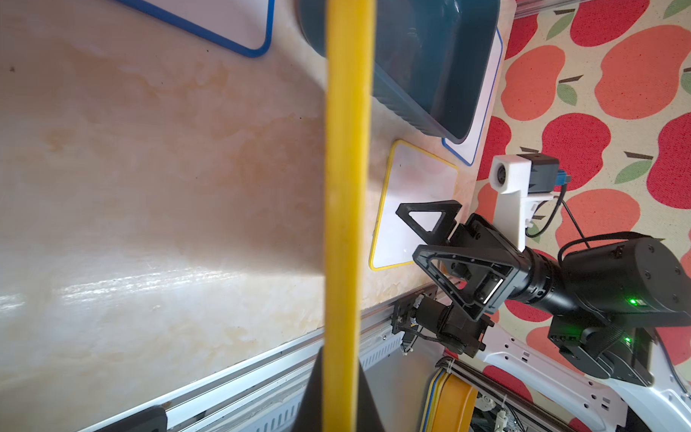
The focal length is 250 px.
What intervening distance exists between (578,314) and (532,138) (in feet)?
2.010

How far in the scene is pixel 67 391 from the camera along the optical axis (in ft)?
0.589

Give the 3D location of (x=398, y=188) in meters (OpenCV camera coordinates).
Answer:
(0.090, -0.044, 0.436)

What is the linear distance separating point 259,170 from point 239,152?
0.083ft

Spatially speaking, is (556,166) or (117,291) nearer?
(117,291)

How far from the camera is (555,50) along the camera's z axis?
68.4cm

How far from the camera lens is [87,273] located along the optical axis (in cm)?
17.3

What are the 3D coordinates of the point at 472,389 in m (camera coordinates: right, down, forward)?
(0.386, 0.494, 0.795)

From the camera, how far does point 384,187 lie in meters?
0.404

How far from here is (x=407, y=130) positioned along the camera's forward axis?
1.377 feet

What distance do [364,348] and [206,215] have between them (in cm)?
37.4

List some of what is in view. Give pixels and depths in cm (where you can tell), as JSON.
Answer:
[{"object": "yellow strip", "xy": [348, 186]}, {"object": "teal storage box", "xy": [430, 67], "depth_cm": 42.1}]

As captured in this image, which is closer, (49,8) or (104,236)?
(49,8)

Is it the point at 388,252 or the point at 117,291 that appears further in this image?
the point at 388,252

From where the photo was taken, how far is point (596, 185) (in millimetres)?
631

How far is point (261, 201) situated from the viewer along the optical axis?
10.16 inches

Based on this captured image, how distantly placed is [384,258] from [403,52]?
0.303 m

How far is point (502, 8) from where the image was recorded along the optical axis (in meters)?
0.617
